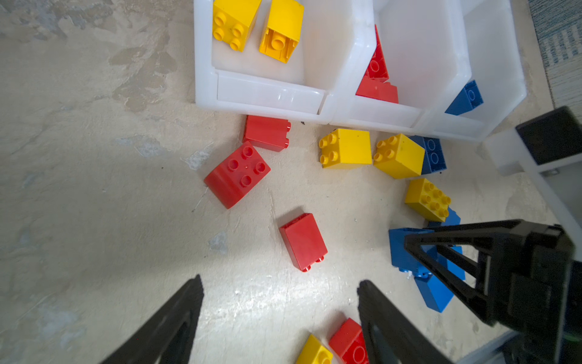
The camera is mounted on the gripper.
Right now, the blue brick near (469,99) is 31.4 cm from the gripper tips.
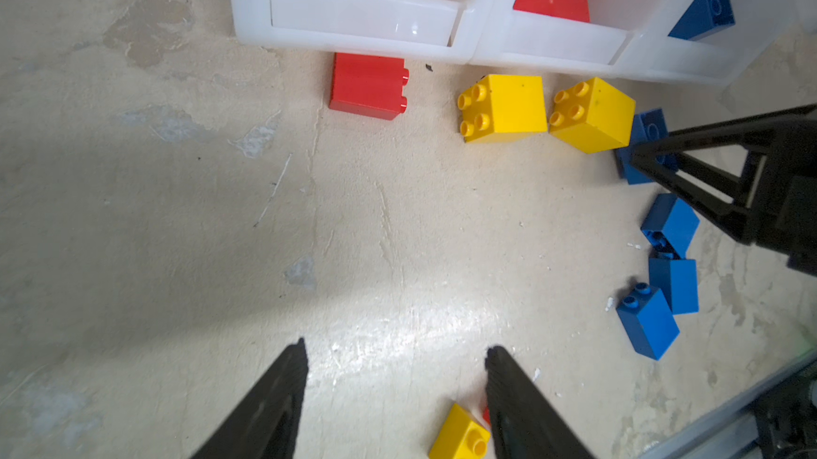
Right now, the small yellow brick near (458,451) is 11.5 cm from the gripper tips.
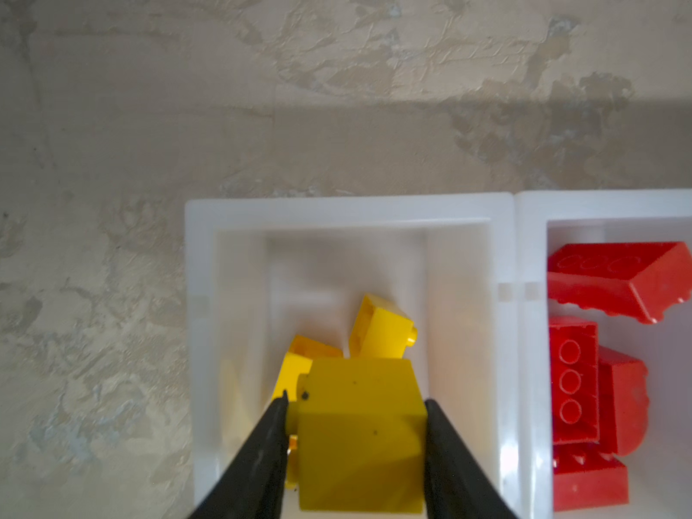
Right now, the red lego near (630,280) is 13.0 cm from the gripper tips.
